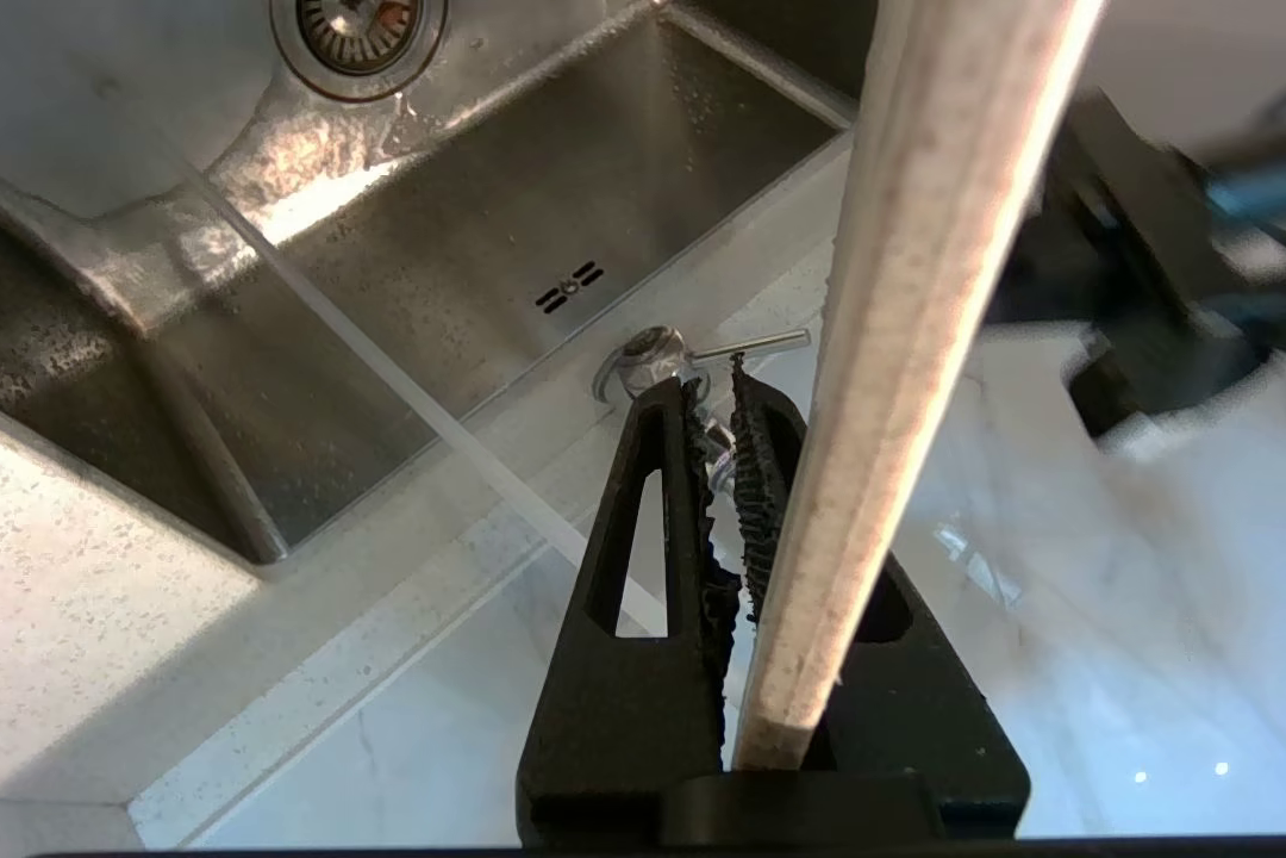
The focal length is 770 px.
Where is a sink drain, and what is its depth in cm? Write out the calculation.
Position in the image: (357, 43)
Opposite edges: (281, 50), (434, 50)
Apparent size = 434 - 281 = 153 px
Real size: about 9.9 cm
Depth = focal length * real size / apparent size = 770 * 9.9 / 153 = 49.8 cm
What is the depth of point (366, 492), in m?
0.459
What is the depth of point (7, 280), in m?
0.390
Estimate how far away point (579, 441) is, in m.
0.547
